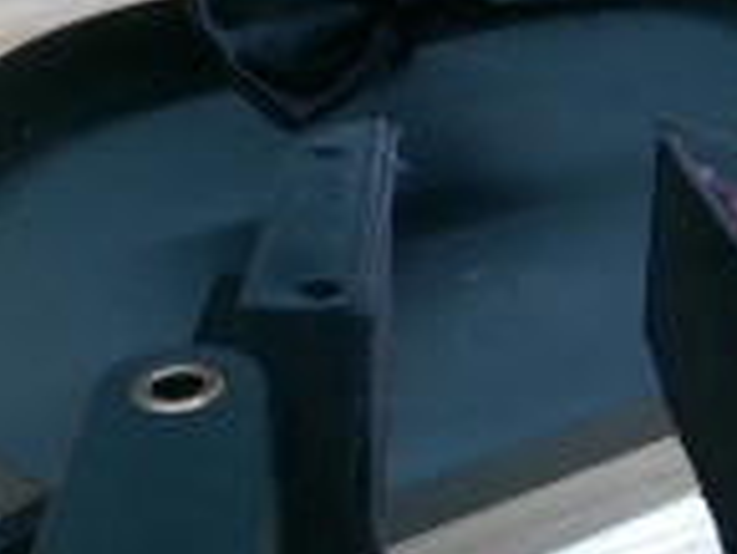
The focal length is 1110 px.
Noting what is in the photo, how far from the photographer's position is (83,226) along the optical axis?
0.928 ft

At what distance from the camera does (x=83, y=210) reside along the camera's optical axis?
286 millimetres

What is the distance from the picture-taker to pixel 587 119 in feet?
1.056

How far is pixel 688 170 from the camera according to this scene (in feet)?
0.303

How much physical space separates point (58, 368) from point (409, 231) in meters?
0.093

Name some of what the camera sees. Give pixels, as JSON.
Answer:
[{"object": "black bow tie", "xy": [358, 27]}]

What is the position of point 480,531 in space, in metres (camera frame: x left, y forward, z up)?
(-0.024, 0.244, -0.054)

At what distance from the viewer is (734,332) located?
83 millimetres

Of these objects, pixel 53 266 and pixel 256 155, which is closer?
pixel 53 266

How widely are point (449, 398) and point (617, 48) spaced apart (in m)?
0.144

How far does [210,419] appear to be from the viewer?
0.227 feet

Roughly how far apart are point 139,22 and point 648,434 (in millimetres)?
167

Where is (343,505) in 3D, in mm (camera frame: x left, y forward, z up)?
(2, 82, -16)

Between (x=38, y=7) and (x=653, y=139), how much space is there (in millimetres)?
190

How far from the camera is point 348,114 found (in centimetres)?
31.5

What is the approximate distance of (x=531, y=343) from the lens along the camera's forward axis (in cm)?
27.3

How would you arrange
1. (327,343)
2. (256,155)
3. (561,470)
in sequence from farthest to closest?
(256,155) > (561,470) > (327,343)
